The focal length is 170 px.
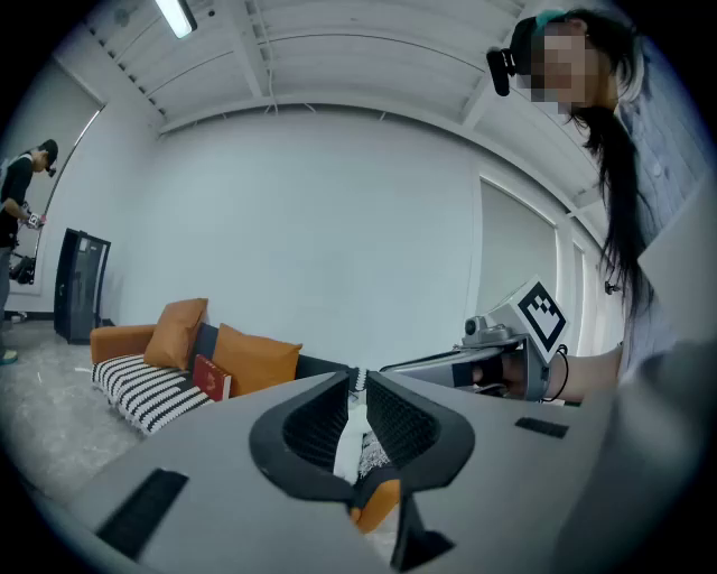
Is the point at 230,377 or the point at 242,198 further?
the point at 242,198

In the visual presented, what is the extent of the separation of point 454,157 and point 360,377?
1.95 m

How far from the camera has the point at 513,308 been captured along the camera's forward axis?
0.11 m

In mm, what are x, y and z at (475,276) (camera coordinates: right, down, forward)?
(854, -87, 1103)

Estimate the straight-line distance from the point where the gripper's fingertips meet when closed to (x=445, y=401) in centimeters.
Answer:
5.5

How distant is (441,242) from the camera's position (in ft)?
3.62

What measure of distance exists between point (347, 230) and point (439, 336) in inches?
36.71

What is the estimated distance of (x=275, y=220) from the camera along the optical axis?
3.493ft

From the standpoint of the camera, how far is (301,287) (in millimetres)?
1030

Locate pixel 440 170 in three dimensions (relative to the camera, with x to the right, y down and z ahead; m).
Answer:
(0.680, -0.981, 1.169)

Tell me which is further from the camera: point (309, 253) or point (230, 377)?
point (309, 253)

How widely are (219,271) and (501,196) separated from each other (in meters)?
2.54

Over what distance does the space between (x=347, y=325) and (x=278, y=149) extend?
60.77 inches

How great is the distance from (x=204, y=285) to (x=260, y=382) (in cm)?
86.4

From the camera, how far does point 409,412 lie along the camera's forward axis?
6.9 centimetres

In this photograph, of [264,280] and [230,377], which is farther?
[264,280]

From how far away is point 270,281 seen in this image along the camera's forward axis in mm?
1024

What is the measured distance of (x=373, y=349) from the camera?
101.4 centimetres

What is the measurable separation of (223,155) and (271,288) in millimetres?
1487

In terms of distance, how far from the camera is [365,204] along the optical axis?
1099mm

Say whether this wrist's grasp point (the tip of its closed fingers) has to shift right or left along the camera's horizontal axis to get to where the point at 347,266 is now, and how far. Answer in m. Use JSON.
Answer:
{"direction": "left", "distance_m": 0.080}

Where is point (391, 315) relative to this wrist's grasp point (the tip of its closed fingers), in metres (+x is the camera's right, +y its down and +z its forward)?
(0.193, 0.118, 0.930)

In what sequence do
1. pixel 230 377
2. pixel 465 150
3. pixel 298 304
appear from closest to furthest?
1. pixel 230 377
2. pixel 298 304
3. pixel 465 150

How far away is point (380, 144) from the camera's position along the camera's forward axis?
1160 mm

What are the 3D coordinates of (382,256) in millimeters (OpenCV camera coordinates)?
(150, -206, 1072)

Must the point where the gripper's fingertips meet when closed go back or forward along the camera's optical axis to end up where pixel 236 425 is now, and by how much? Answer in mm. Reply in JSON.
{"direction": "back", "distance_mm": 65}

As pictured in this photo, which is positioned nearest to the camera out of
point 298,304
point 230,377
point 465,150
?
point 230,377
